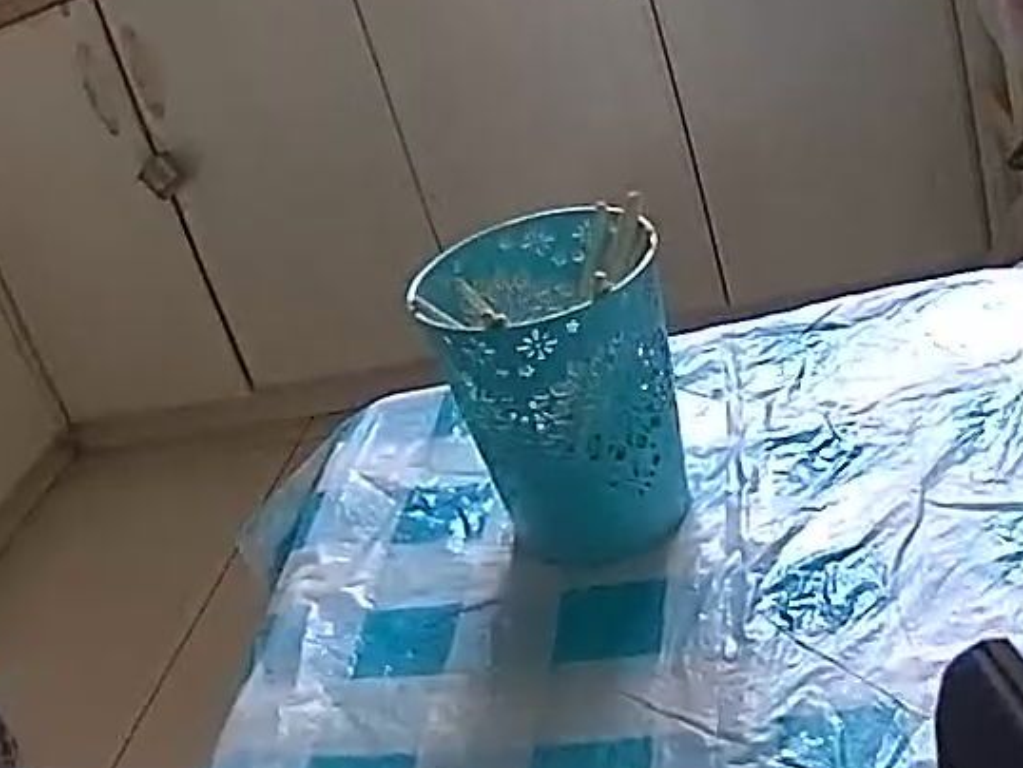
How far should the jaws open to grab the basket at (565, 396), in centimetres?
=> 11.1 cm
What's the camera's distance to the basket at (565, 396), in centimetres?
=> 56.7 cm
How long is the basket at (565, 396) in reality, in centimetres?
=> 19.4 cm
